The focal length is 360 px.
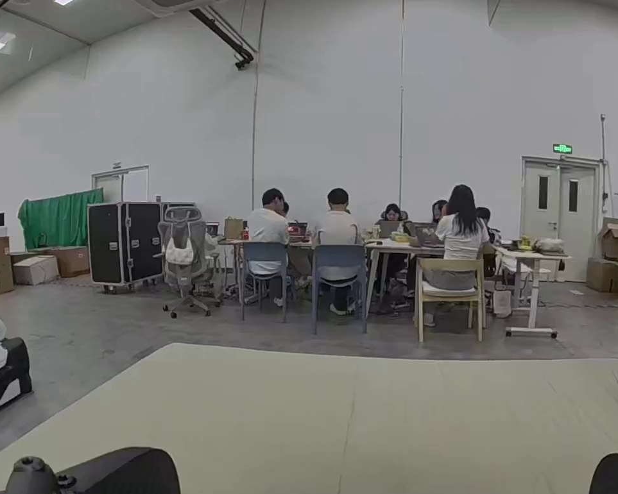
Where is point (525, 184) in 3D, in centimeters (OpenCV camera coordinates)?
(363.2, -115.2, 541.7)

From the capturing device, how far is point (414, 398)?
1013 millimetres

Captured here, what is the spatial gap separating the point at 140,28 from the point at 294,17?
3744mm

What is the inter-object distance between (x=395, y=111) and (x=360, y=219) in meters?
1.940

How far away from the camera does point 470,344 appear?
9.165 feet

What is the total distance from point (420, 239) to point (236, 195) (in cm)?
400.2

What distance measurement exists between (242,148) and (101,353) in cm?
465.9

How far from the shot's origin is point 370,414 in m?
0.940

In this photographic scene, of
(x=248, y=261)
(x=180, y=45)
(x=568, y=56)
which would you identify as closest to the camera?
(x=248, y=261)

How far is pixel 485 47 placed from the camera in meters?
5.298

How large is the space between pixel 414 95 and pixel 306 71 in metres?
1.963

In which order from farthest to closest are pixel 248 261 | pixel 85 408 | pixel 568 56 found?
pixel 568 56 → pixel 248 261 → pixel 85 408

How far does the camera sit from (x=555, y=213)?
209.35 inches

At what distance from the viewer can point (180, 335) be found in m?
3.274

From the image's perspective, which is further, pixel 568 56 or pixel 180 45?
pixel 180 45

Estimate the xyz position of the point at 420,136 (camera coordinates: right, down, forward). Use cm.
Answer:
(178.5, -187.3, 574.4)

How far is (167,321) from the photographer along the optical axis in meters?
3.750

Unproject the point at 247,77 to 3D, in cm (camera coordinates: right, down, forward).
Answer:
(-125.8, -315.4, 644.9)

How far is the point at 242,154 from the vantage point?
21.603 feet

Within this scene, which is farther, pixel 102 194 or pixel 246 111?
pixel 102 194

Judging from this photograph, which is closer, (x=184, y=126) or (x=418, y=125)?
(x=418, y=125)

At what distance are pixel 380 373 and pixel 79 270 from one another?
25.294ft

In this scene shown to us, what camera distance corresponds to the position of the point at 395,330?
10.862 feet
